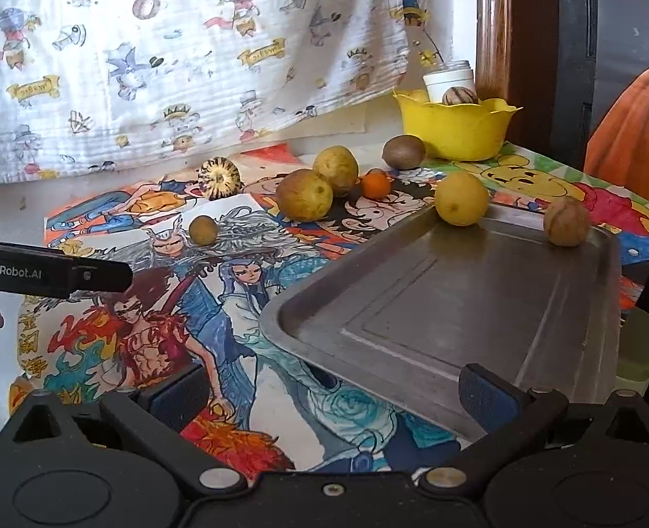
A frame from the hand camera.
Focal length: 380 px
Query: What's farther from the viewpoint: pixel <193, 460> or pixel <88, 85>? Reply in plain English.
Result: Pixel <88, 85>, it's more distant.
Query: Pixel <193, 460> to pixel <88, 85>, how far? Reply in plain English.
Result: They're about 47.8 cm apart.
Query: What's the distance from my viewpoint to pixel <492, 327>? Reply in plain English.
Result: Its depth is about 22.7 cm.
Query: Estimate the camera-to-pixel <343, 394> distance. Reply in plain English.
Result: Around 18.8 cm.
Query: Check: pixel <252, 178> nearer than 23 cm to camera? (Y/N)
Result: N
